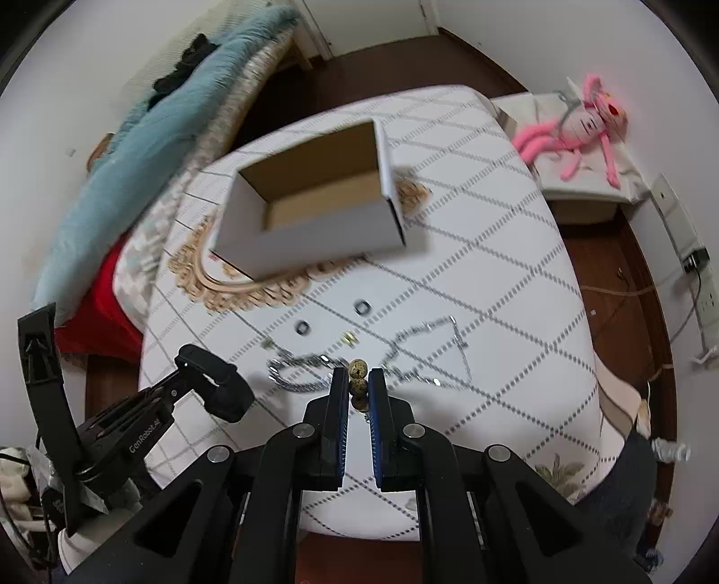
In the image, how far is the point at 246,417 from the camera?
9.70 inches

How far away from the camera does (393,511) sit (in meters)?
0.177

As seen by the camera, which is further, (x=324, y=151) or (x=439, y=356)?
(x=324, y=151)

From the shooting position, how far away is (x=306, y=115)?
121.1 cm

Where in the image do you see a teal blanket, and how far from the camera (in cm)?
[157, 130], 42.0 cm

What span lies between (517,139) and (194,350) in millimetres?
755

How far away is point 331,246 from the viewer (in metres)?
0.250

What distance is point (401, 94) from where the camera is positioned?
34.8cm

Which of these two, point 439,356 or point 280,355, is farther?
point 280,355

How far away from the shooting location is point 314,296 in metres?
0.266

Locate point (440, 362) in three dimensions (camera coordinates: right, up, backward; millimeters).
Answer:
(66, -45, -209)

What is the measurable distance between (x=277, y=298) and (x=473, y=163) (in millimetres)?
262

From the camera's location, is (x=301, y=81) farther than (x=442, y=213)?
Yes

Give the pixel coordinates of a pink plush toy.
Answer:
[579,130]

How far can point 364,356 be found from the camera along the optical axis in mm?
231

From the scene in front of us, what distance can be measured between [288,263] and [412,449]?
0.238 metres

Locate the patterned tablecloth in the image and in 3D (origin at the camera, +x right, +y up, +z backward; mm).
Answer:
(494, 251), at (122, 48, -223)

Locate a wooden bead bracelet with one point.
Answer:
[358, 375]

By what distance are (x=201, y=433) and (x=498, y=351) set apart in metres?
0.315

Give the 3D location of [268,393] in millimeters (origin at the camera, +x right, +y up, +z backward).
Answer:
(-85, -85, -248)

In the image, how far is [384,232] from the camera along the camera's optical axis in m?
0.231
